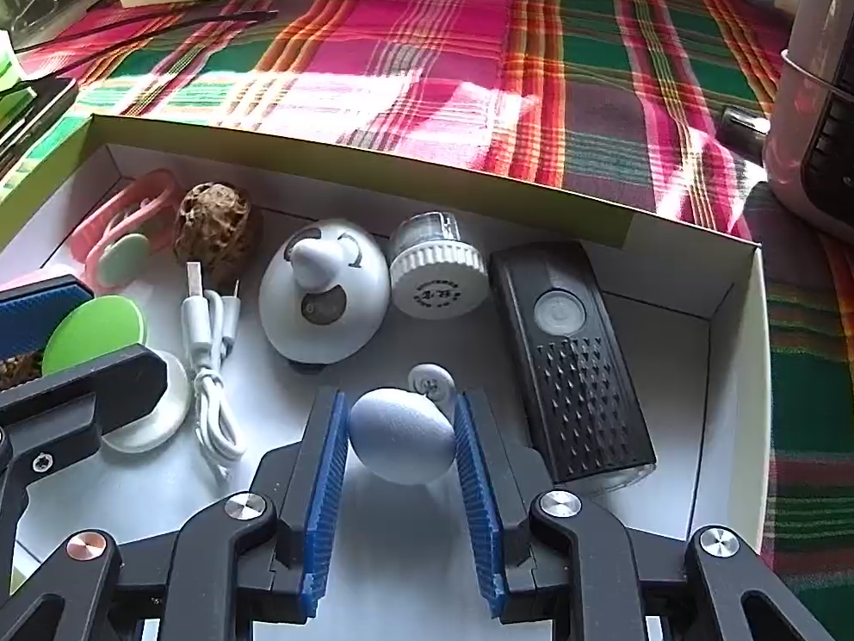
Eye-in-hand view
How wide should I open the fingers to get around the white round gadget at (x=440, y=278)? Report lengths in centimeters. Just the number.
2.4
At what distance from the camera does the white round gadget at (x=440, y=278) appear? Report lengths in centimeters. Just the number.
13.5
